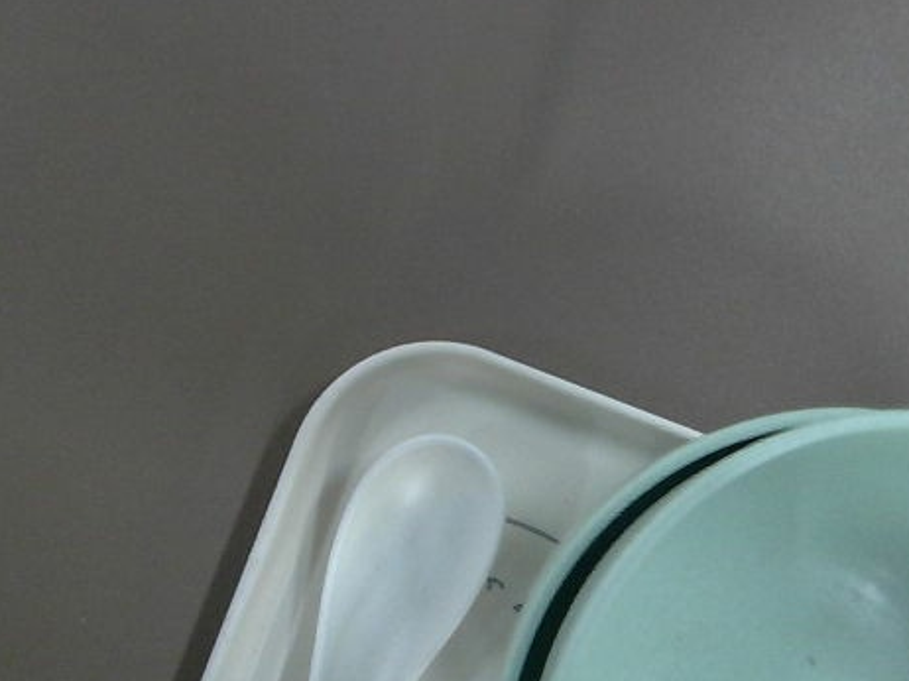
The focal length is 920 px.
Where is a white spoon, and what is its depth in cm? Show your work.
Location: (424, 514)
Opposite edges: (321, 598), (446, 639)
Size in pixels = sqrt((446 - 321)**2 + (639 - 598)**2) = 132 px
Real size ~ 3.0 cm
Depth = focal length * real size / size in pixels = 920 * 3.0 / 132 = 20.9 cm
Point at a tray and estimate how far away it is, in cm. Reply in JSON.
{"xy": [565, 445], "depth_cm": 22.7}
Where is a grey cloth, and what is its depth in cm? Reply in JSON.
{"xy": [709, 132], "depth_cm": 23.9}
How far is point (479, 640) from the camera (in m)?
0.22
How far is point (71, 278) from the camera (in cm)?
22.1
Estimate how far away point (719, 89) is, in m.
0.24
